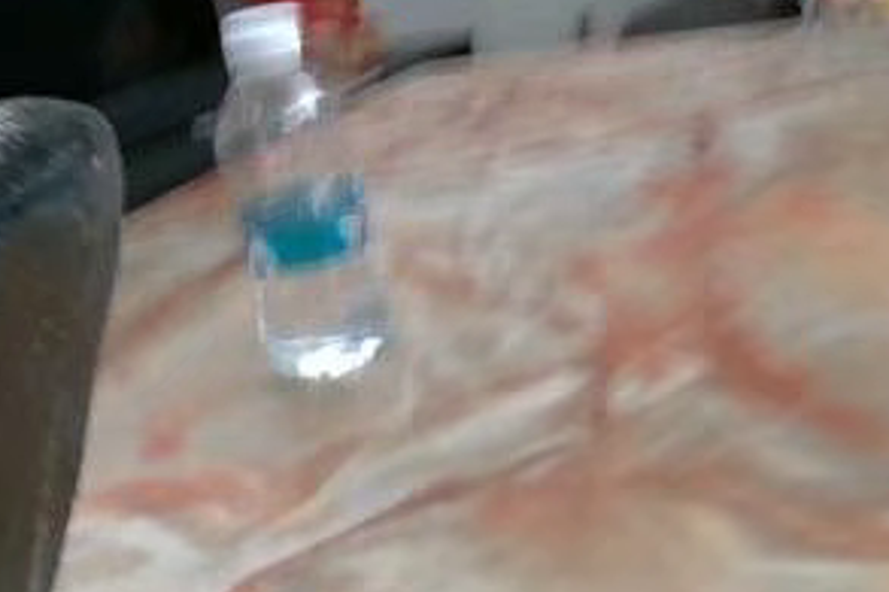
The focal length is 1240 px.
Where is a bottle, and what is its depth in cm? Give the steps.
Position in the image: (301, 198)
Edge pixels: (252, 10), (339, 377)
Apparent span = sqrt((339 - 252)^2 + (377 - 10)^2) = 377 px
Actual span: about 14.4 cm
Distance from the camera = focal length * actual span / apparent span = 1240 * 14.4 / 377 = 47.4 cm
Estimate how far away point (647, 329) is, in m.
0.46
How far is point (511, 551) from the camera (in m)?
0.34
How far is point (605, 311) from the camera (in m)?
0.49
